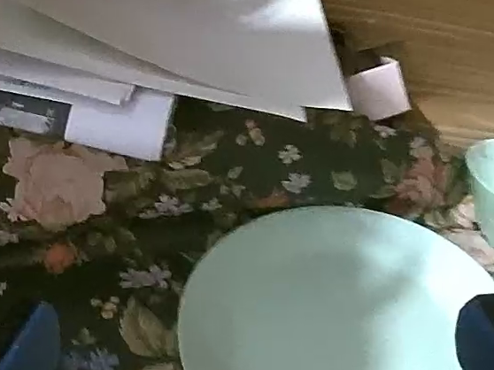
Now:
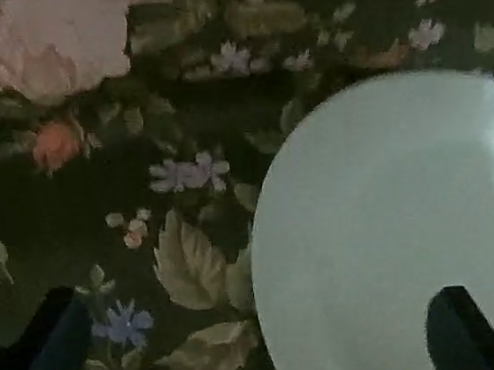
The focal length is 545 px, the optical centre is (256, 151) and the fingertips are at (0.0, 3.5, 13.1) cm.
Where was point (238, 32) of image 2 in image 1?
[169, 187]
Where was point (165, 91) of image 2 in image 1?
[128, 225]
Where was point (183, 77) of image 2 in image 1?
[139, 216]
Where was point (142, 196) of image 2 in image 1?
[113, 289]
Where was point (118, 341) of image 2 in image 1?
out of view
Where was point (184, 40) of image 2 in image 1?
[137, 193]
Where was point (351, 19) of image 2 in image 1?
[240, 176]
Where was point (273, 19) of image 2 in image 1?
[190, 179]
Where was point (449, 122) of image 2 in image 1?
[325, 241]
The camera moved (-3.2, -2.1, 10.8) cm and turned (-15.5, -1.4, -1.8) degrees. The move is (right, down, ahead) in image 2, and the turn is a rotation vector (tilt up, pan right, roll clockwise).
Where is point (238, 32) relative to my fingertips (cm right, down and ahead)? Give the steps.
In image 1: (169, 187)
Lens distortion: small
Without the rotation = (169, 187) rotated by (15.5, 1.4, 1.8) degrees = (182, 35)
Disparity in x = 182 − 238 = -56 px
Pixels from centre = 182 − 256 = -74 px
Depth = (focal length × move right − pixels from centre × move ahead) ÷ disparity = (545 × (-3.2) − (-74) × 10.8) ÷ (-56) = (-1744 − (-799.2)) ÷ (-56) = -944.8 ÷ (-56) = 16.9 cm
Right of the camera = (x − centre x) × depth ÷ focal length = (238 − 256) × 16.9 ÷ 545 = -0.6 cm
Down from the camera = (y − centre y) × depth ÷ focal length = (32 − 151) × 16.9 ÷ 545 = -3.7 cm
Offset = (right, down, depth) − fingertips = (-0.6, -3.7, 16.9) − (0.0, 3.5, 13.1) = (-0.6, -7.2, 3.8) cm
If I closed now, would that point be between the fingertips? no
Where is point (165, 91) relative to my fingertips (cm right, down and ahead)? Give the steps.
In image 1: (128, 225)
Lens distortion: too large to triangulate
Estimated depth ≈ 18.8 cm
Right of the camera = (x − centre x) × depth ÷ focal length = (165 − 256) × 18.8 ÷ 545 = -3.1 cm
Down from the camera = (y − centre y) × depth ÷ focal length = (91 − 151) × 18.8 ÷ 545 = -2.1 cm
Offset = (right, down, depth) − fingertips = (-3.1, -2.1, 18.8) − (0.0, 3.5, 13.1) = (-3.1, -5.6, 5.7) cm
If I closed now, would that point be between the fingertips? no
